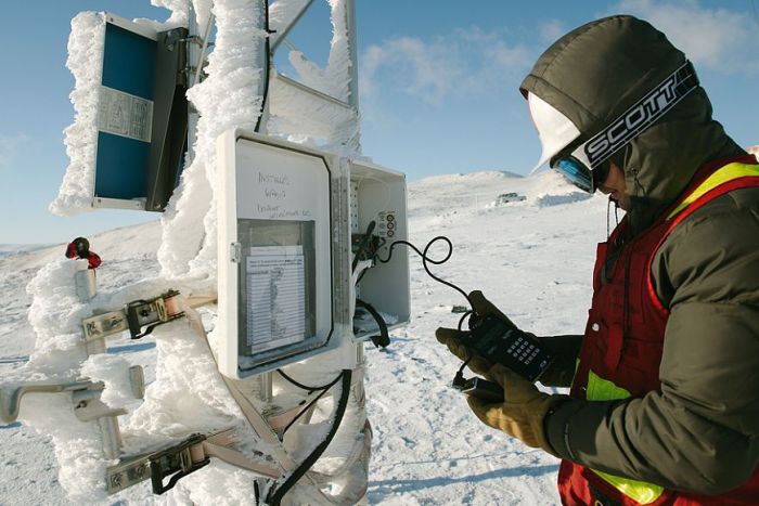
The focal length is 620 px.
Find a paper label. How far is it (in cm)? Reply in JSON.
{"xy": [275, 296], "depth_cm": 106.6}
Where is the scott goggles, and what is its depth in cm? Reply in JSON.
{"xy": [624, 130], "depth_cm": 92.9}
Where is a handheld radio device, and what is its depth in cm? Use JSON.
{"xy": [509, 347], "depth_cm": 124.2}
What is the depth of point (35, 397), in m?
0.873
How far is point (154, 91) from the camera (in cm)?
130.5
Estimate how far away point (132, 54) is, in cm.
125.5
